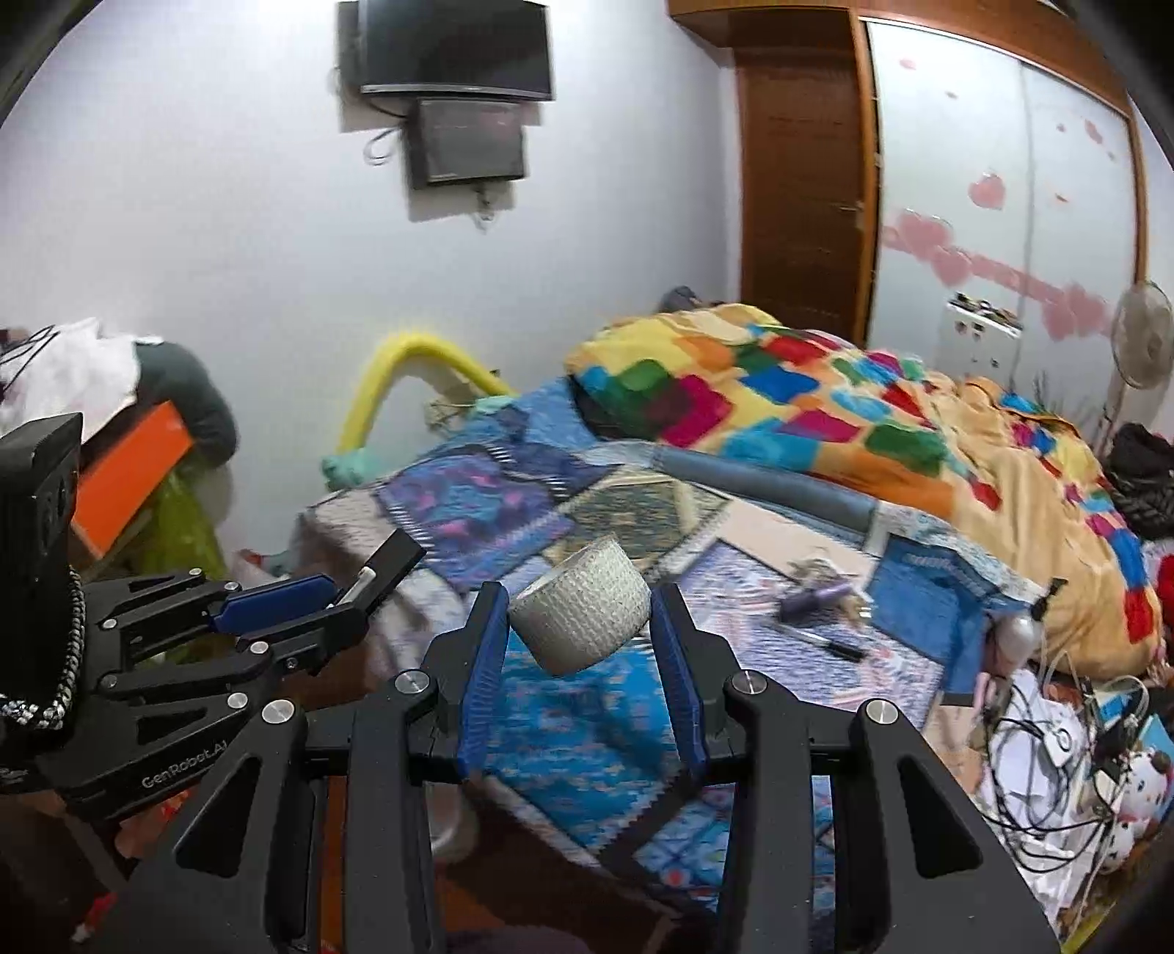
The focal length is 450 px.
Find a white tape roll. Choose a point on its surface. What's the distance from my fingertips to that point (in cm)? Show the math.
Where the fingertips would meet: at (576, 611), depth ~ 12.9 cm
White tape roll: at (572, 617), depth ~ 10.8 cm
Forward = object depth - fingertip depth = 10.8 - 12.9 = -2.1 cm
Right of the fingertips ~ -0.1 cm
Down from the fingertips ~ -0.4 cm
Straight-line distance = sqrt(forward**2 + right**2 + down**2) = sqrt((-2.1)**2 + (-0.1)**2 + (-0.4)**2) = 2.1 cm
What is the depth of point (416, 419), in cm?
136.4
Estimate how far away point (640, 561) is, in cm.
52.0
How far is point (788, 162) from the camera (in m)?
1.979
